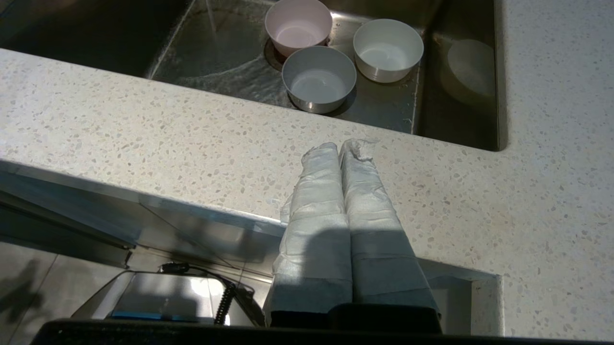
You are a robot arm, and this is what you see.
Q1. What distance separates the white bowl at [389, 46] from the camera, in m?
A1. Its depth is about 0.566 metres.

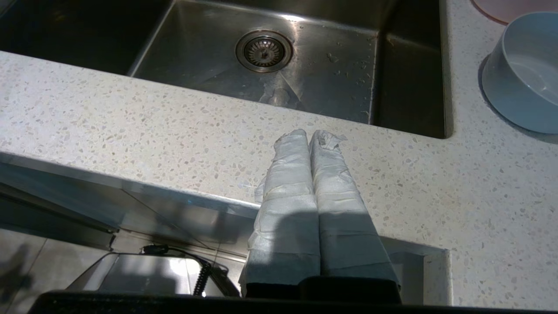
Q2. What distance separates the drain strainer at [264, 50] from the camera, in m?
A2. Its depth is about 0.580 metres.

